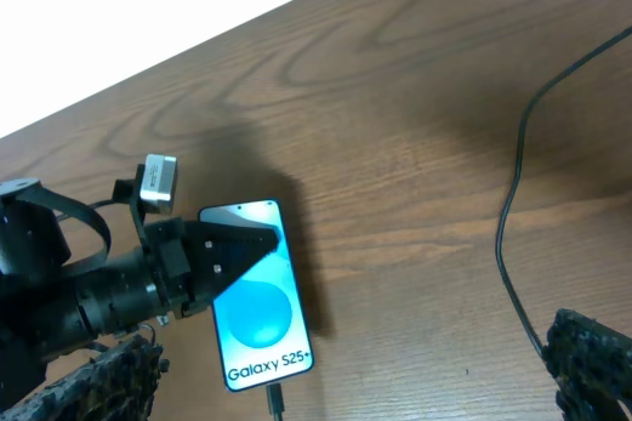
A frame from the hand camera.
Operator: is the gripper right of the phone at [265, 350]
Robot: Yes.
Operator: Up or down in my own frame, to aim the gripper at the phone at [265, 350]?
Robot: It's down in the gripper's frame.
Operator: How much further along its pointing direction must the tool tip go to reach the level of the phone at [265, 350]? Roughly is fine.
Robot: 0.18 meters or so.
